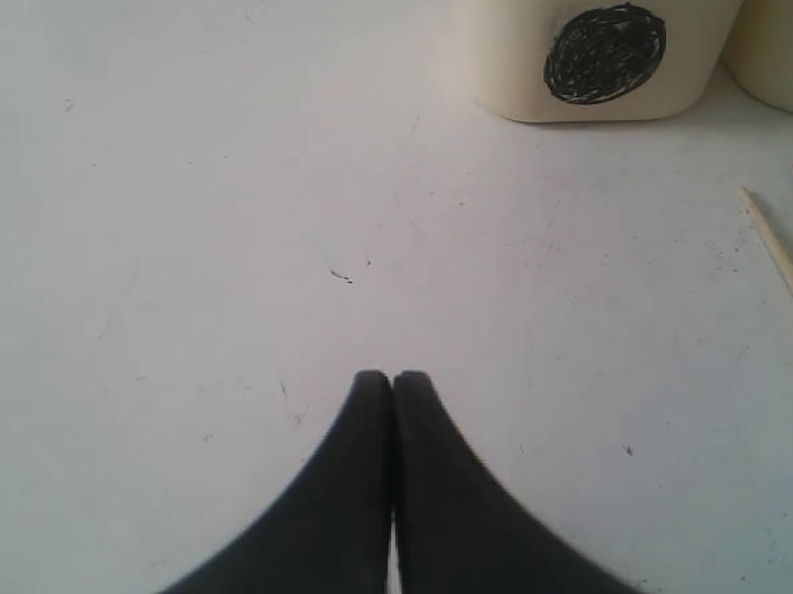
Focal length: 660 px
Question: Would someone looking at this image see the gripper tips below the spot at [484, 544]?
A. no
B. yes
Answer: A

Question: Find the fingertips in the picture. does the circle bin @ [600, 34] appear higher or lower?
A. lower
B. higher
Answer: B

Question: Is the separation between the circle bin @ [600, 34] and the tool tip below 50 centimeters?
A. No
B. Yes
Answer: B

